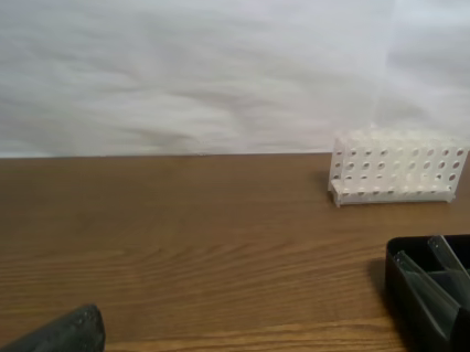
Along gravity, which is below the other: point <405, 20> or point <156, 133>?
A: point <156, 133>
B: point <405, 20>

A

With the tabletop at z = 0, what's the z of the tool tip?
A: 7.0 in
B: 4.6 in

A

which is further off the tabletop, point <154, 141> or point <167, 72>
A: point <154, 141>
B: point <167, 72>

B

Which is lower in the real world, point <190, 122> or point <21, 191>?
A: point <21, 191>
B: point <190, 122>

A

